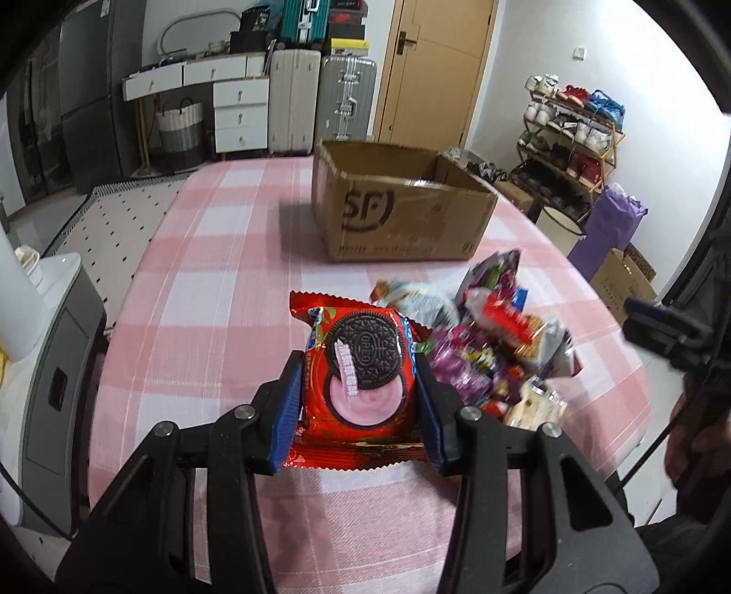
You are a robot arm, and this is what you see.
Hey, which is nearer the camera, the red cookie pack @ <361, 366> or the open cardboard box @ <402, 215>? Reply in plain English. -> Comparing the red cookie pack @ <361, 366> with the open cardboard box @ <402, 215>, the nearer to the camera is the red cookie pack.
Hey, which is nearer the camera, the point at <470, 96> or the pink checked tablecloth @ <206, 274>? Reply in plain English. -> Comparing the point at <470, 96> with the pink checked tablecloth @ <206, 274>, the nearer to the camera is the pink checked tablecloth @ <206, 274>.
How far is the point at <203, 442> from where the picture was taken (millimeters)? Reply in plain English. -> The point at <203, 442> sits 65 mm from the camera.
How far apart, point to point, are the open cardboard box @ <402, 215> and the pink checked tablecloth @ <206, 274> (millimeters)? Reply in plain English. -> Going straight from the open cardboard box @ <402, 215> to the pink checked tablecloth @ <206, 274> covers 224 mm.
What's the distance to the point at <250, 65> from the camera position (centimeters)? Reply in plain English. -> The distance from the camera to the point at <250, 65> is 130.1 cm.
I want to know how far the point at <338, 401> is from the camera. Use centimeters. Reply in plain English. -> Looking through the camera, the point at <338, 401> is about 9.6 cm away.
